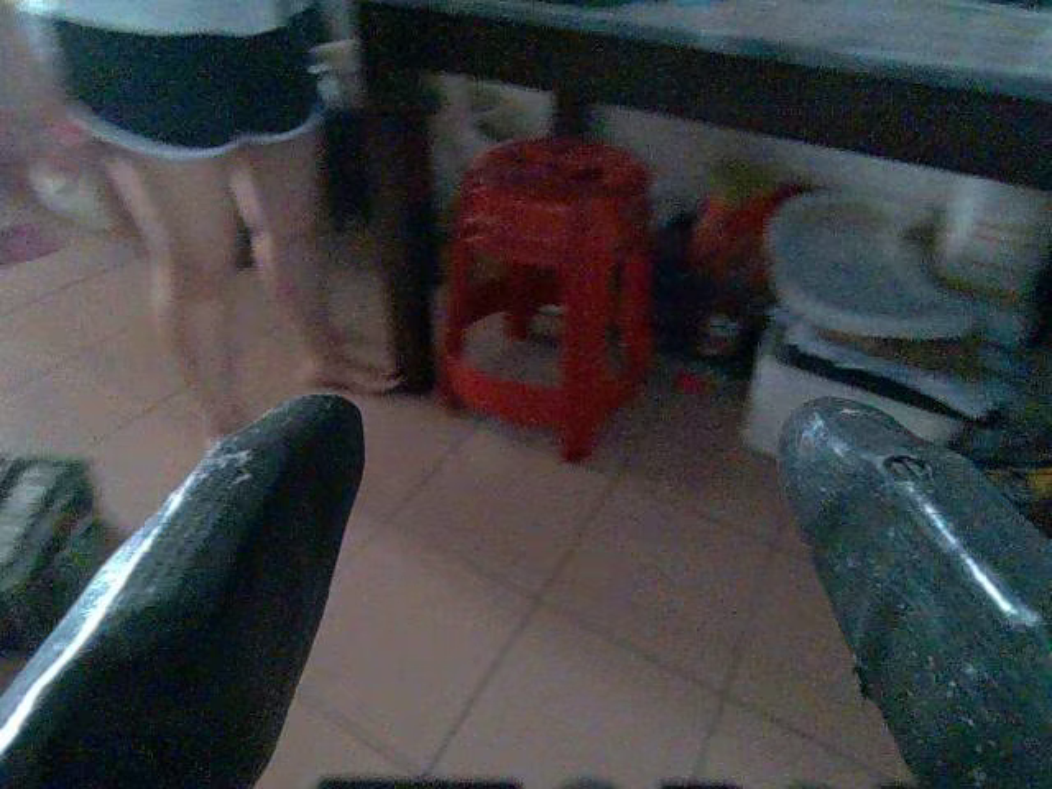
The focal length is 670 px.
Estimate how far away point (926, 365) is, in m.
0.955
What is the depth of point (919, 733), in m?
0.067
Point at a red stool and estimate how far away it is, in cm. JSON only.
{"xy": [553, 209], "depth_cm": 90.4}
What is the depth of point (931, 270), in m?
1.056
